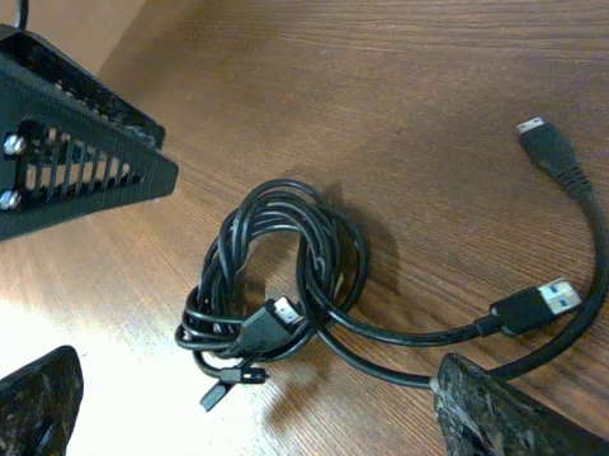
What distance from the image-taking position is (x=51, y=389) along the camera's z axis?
3.01 inches

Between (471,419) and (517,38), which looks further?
(517,38)

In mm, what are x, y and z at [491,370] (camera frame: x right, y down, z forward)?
(76, 58, 176)

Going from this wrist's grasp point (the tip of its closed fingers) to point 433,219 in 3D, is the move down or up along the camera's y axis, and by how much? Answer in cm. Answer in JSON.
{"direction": "up", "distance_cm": 3.9}

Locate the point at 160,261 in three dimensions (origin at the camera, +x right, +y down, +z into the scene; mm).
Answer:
(-130, 30, 359)

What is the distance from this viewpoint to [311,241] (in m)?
0.237

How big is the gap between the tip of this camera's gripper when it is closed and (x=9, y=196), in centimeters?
11.3

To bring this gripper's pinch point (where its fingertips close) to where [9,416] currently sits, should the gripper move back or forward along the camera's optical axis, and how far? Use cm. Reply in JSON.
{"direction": "back", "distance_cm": 3.1}

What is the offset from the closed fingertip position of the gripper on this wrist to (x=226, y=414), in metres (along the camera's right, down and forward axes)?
(-0.038, 0.081, 0.156)

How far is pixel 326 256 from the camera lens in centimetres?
23.0

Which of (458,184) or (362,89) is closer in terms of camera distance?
(458,184)

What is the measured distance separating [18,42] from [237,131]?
0.723 feet

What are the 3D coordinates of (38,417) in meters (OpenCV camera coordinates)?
(-0.050, 0.036, 0.072)

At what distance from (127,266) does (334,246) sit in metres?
0.244

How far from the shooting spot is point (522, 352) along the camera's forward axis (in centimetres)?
18.3

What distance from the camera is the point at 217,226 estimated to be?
0.335 m

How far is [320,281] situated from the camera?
0.228 m

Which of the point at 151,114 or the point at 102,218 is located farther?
the point at 151,114

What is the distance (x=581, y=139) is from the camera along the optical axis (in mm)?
208

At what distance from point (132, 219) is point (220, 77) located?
0.597ft

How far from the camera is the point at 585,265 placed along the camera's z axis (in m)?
0.185

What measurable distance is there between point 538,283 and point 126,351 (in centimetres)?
30.0

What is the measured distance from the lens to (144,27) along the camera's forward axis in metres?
0.693

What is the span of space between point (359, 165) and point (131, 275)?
0.240m

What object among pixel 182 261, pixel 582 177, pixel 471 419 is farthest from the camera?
pixel 182 261

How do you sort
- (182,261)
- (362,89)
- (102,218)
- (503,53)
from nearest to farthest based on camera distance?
(503,53)
(362,89)
(182,261)
(102,218)

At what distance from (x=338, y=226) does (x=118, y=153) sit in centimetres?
14.4
